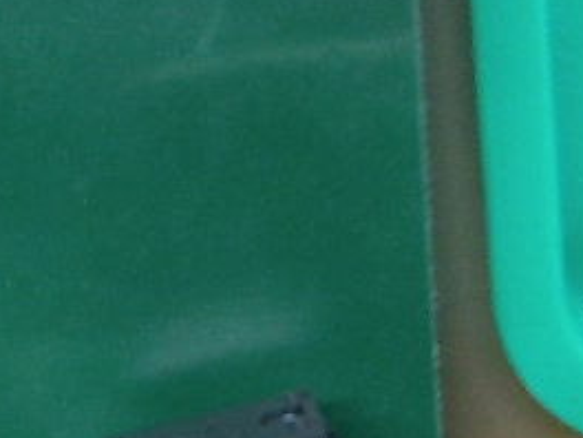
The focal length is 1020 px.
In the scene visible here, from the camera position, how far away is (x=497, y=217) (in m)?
0.21

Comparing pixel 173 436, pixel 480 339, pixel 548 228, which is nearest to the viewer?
pixel 173 436

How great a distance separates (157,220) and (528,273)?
3.39 inches

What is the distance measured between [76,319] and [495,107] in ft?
0.31

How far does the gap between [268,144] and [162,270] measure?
26 millimetres

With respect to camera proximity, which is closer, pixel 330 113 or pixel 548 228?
pixel 330 113

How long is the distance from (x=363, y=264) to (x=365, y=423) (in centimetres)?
2.6

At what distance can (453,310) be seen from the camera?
0.23 m

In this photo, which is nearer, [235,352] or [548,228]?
[235,352]

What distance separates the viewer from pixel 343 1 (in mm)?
159

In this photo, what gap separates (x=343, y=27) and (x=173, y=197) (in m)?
0.04

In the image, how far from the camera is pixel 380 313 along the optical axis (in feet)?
0.54

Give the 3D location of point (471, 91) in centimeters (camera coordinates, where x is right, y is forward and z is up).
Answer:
(3.7, 21.7, 2.6)

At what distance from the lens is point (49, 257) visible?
0.518 ft

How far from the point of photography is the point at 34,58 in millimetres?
154

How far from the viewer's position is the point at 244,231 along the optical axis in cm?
16.1

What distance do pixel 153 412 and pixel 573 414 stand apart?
0.10m

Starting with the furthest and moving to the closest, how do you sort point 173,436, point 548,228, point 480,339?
point 480,339 → point 548,228 → point 173,436

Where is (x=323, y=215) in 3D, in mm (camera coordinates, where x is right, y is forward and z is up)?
(5, 162, 0)

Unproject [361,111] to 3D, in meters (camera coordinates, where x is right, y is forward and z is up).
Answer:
(0.011, 0.161, 0.016)

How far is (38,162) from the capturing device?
0.512 feet

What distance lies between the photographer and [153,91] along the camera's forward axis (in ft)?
0.52
